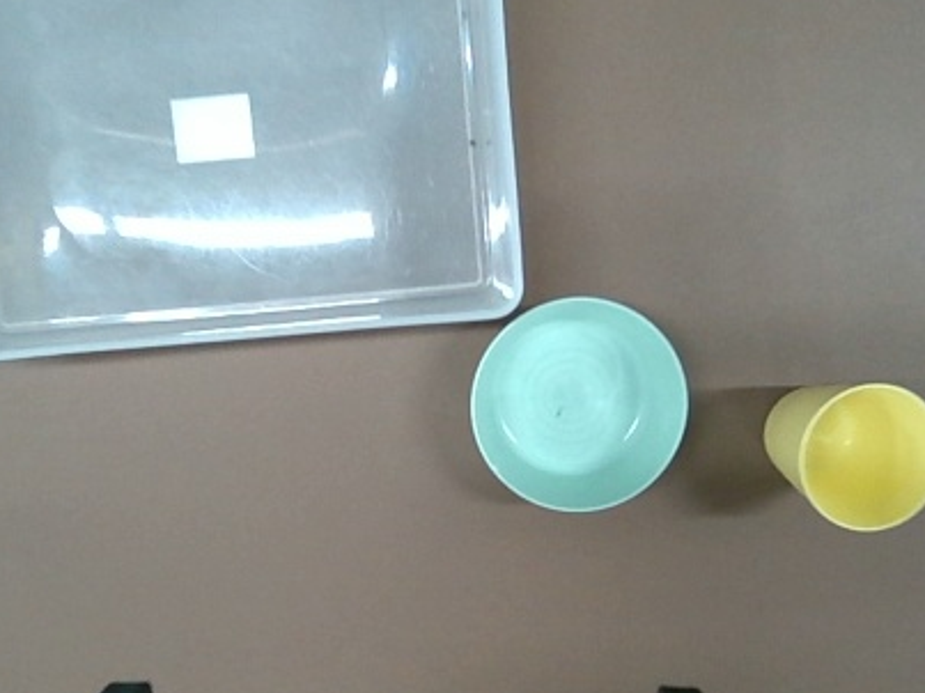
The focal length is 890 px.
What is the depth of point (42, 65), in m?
0.50
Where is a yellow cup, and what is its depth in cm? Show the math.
Location: (861, 448)
Edge pixels: (854, 386), (854, 528)
Span in pixels = 528 - 386 = 142 px
Actual span ≈ 8.2 cm
Distance = focal length · actual span / span in pixels = 890 · 8.2 / 142 = 51.4 cm
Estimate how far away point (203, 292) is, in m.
0.52
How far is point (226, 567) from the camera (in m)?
0.55
